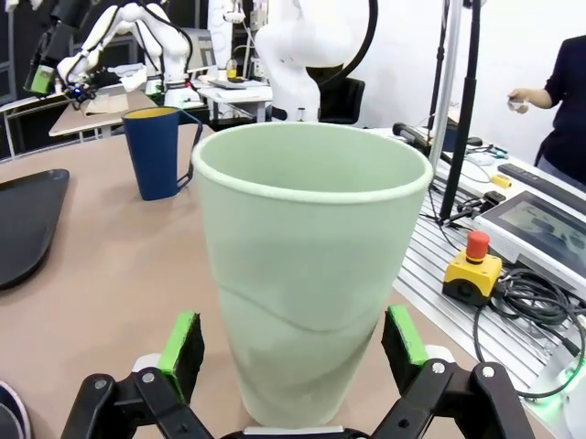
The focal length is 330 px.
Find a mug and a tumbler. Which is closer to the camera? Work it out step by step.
Mug: at (157, 151), depth ≈ 39.3 cm
Tumbler: at (311, 275), depth ≈ 9.5 cm
Comparison: 9.5 < 39.3
Closer: tumbler
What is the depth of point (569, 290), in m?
0.439
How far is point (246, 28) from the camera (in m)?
3.762
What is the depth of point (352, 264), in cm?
9.5
